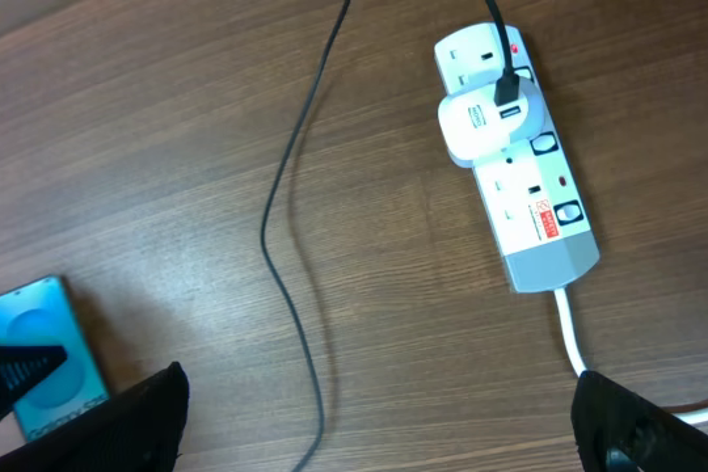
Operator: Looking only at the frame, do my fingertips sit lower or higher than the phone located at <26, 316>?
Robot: Lower.
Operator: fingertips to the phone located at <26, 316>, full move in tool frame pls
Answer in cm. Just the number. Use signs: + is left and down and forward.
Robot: 33.2, 16.2, 25.2
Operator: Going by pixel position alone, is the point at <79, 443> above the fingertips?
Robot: No.
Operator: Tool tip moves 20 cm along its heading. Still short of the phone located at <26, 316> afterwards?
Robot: Yes.
